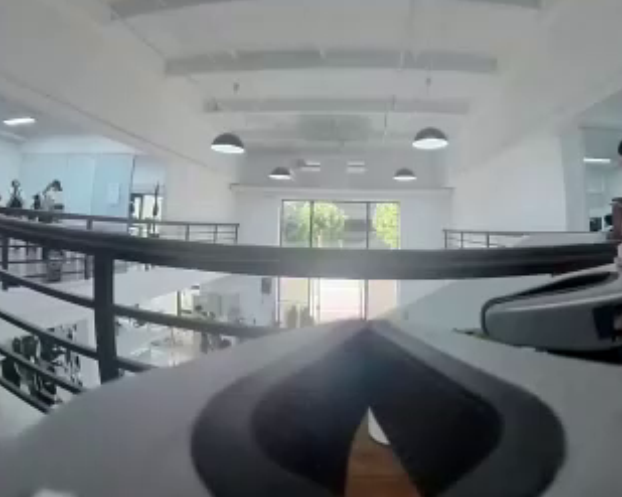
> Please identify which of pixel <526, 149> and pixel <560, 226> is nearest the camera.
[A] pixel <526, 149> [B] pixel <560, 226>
B
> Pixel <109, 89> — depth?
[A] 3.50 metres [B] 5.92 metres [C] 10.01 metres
A
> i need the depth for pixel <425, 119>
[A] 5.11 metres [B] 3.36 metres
A
